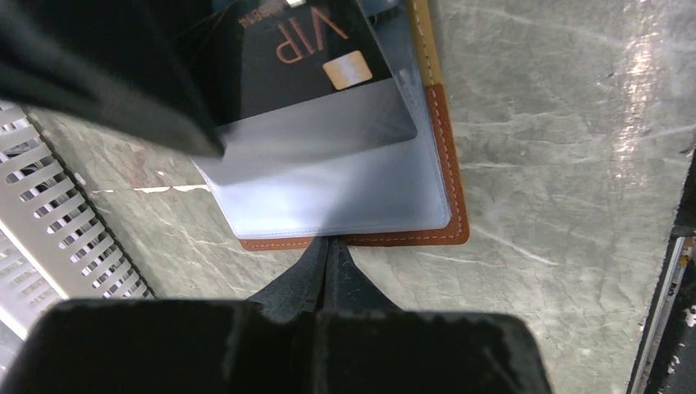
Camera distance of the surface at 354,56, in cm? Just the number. 9.6
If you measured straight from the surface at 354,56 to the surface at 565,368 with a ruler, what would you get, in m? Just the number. 0.158
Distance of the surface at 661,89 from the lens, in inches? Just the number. 3.5
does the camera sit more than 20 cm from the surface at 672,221 No
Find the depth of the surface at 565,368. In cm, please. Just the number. 15.4
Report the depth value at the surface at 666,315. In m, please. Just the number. 0.124
